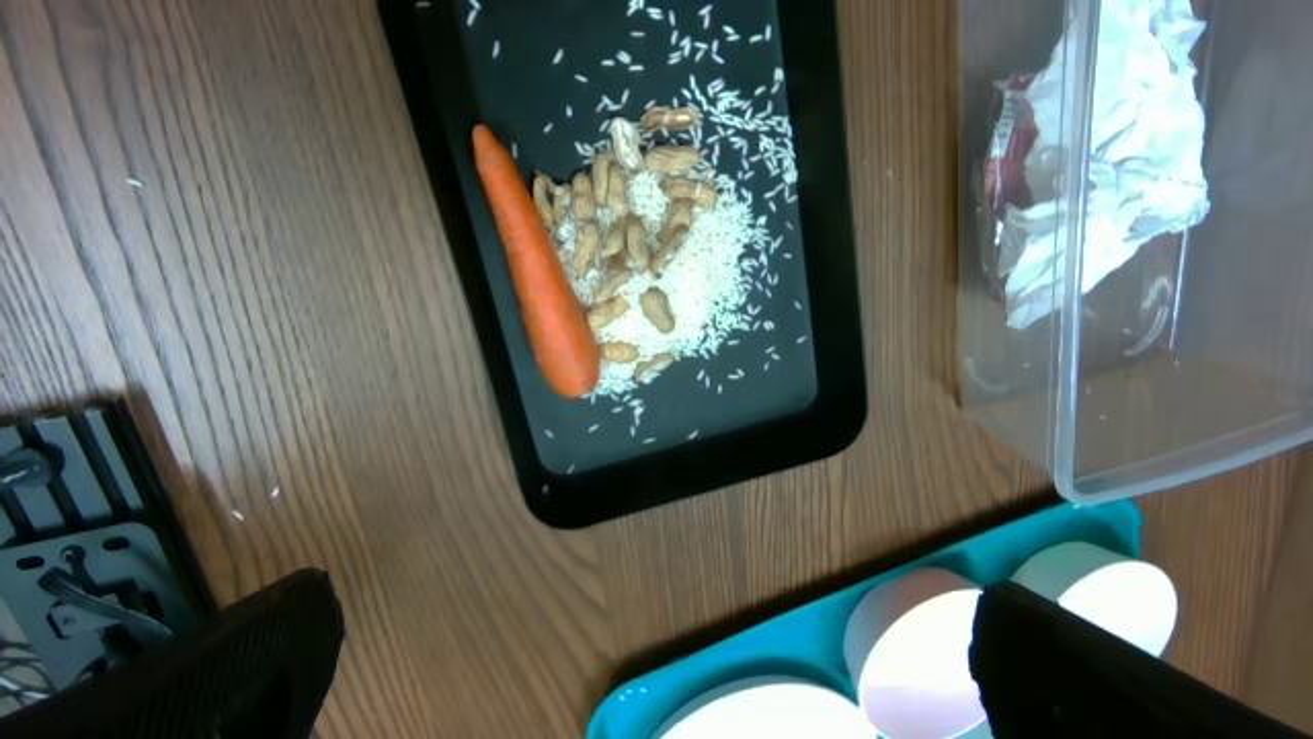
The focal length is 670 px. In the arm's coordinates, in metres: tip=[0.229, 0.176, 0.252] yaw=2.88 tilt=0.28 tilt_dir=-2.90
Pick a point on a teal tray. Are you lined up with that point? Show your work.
Teal tray: pixel (790, 645)
Going straight down, the gripper lands at: (536, 286)
Offset right in the image: about 0.159 m
Offset up in the image: about -0.255 m
Image right, in the arm's axes = (cos(yaw), sin(yaw)) = (cos(2.88), sin(2.88)) = (-0.966, 0.259)
Image up, in the arm's axes = (-sin(yaw), cos(yaw)) = (-0.259, -0.966)
Move = offset right * image right + offset up * image up = 0.159 * (-0.966, 0.259) + (-0.255) * (-0.259, -0.966) = (-0.088, 0.288) m
Target = tip + move = (0.229, 0.176) + (-0.088, 0.288) = (0.141, 0.464) m
Length of the move = sqrt((-0.088)^2 + 0.288^2) = 0.301 m
Lined up (within 0.02 m)? 0.301 >= 0.02, so no
